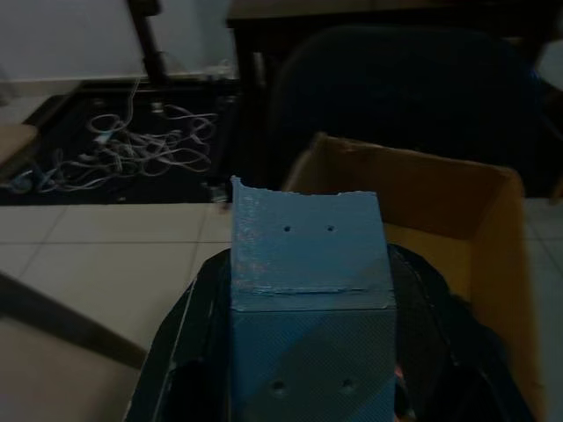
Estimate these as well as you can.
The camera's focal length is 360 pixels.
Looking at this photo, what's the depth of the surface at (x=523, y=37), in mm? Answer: About 803 mm
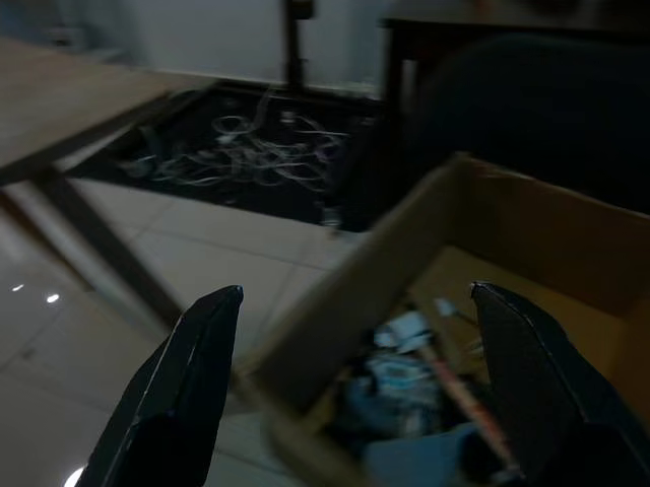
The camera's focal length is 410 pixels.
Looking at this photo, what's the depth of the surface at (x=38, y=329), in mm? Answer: About 1129 mm
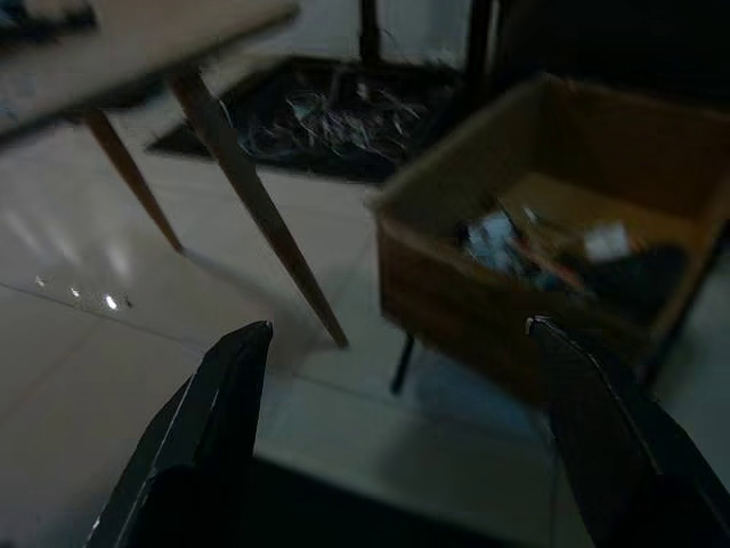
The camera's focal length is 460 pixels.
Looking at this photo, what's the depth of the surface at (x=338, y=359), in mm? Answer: About 1100 mm
